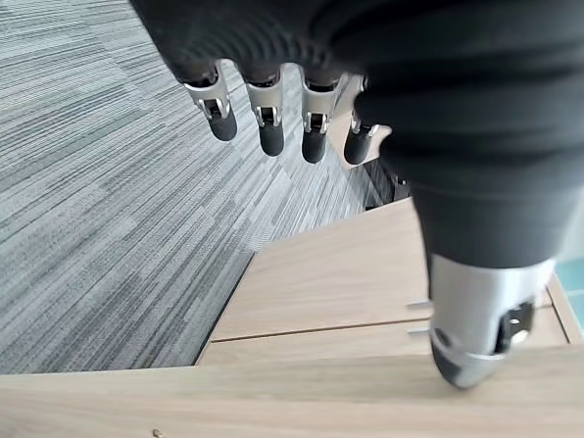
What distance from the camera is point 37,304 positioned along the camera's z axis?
1.986 feet

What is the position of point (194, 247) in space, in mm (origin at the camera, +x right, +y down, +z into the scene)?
(-302, 89, 951)

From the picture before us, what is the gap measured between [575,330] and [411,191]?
19.79 inches

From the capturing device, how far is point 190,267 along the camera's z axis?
36.12 inches

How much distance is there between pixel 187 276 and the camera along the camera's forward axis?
898 mm

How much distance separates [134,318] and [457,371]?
2.674 feet

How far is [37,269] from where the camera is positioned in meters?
0.625

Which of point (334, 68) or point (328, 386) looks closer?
point (334, 68)

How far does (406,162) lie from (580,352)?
73 mm

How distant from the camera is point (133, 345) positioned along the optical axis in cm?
72.0

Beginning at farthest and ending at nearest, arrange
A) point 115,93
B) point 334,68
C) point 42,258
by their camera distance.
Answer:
point 115,93 > point 42,258 > point 334,68

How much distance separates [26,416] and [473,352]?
39.9 centimetres

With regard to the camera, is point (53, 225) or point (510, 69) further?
point (53, 225)

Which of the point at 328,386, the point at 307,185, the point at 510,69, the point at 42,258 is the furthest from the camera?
the point at 307,185

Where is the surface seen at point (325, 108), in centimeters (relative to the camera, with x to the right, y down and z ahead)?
(1.8, -5.7, 16.3)

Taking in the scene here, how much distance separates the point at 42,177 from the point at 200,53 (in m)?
0.806

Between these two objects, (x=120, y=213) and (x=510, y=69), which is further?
(x=120, y=213)

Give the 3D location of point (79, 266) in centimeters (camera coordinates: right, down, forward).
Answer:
(-47.4, 10.6, 68.9)

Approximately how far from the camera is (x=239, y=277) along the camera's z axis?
41.78 inches

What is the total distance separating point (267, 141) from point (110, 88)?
935 millimetres

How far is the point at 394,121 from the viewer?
0.203 feet

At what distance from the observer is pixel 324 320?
0.658m

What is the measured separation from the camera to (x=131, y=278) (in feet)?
2.521
